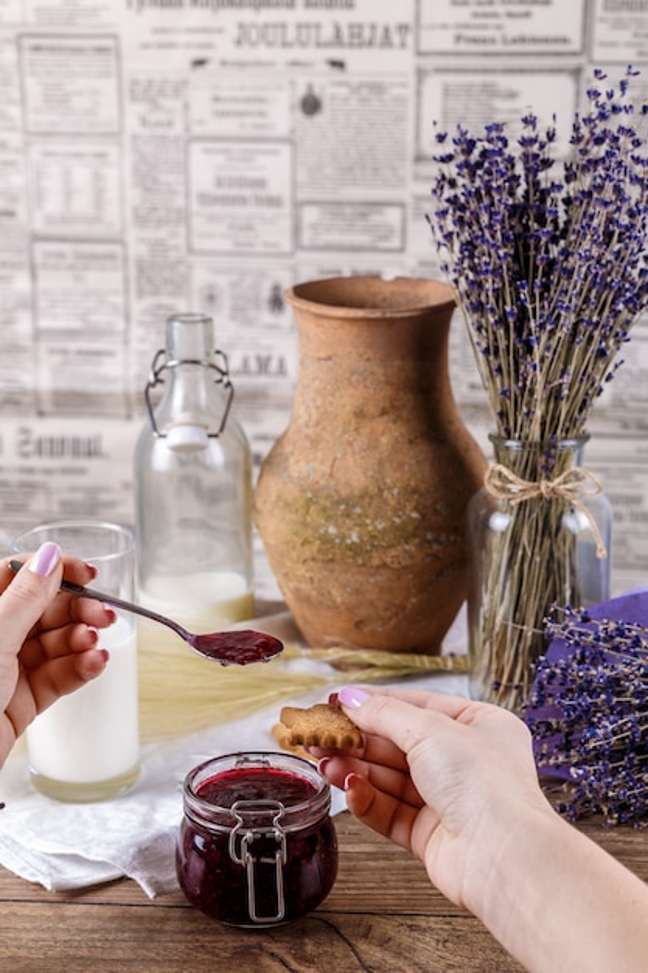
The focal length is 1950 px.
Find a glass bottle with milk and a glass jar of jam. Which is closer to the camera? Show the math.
Glass bottle with milk: at (195, 485), depth ≈ 122.3 cm
Glass jar of jam: at (257, 838), depth ≈ 90.6 cm
Comparison: 90.6 < 122.3
Answer: glass jar of jam
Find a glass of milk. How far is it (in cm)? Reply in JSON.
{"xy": [103, 704], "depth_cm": 102.6}
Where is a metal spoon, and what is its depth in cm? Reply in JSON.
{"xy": [202, 645], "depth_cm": 101.8}
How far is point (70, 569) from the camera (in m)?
0.991
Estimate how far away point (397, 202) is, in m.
1.541
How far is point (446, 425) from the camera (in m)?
1.174
